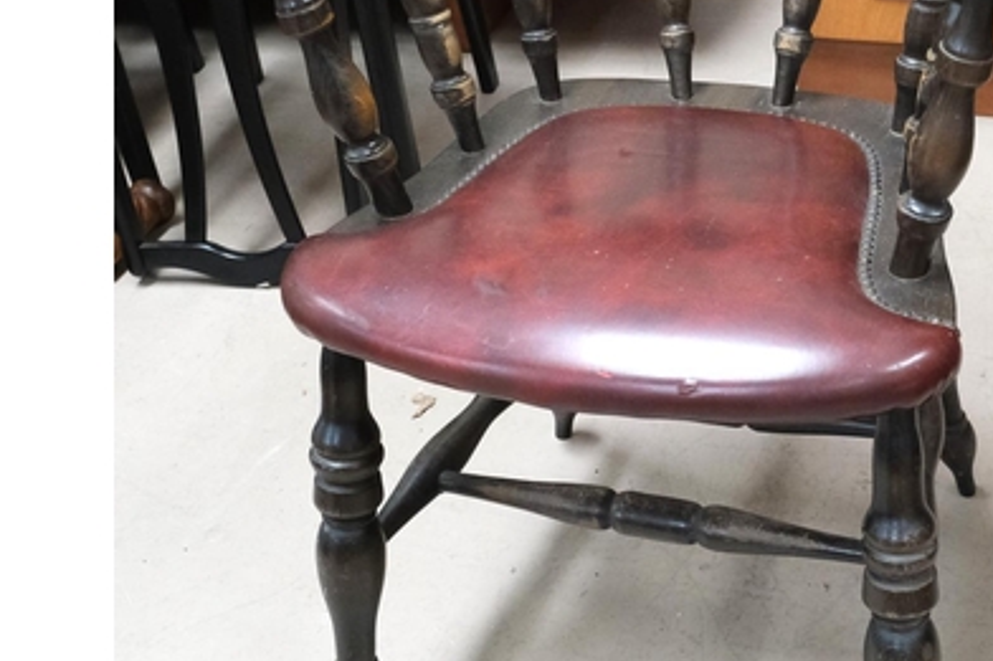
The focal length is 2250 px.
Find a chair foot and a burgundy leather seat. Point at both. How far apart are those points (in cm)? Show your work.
Chair foot: at (903, 639), depth ≈ 169.9 cm
Burgundy leather seat: at (637, 277), depth ≈ 169.4 cm
Gap across the image ≈ 33.9 cm
Depth gap = 169.9 − 169.4 = 0.5 cm
Straight-line distance = √(gap across the image² + depth gap²) = √(33.9² + 0.5²) = 33.9 cm
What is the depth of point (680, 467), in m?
2.281
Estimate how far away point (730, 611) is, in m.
2.101
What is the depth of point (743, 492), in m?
2.240
